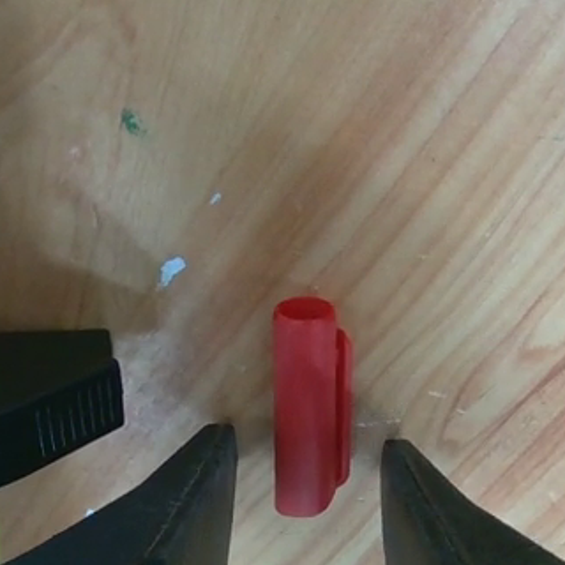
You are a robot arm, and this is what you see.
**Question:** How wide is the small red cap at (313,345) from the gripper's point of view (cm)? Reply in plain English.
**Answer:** 1.4 cm

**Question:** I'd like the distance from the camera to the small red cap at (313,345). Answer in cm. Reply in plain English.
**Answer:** 13.3 cm.

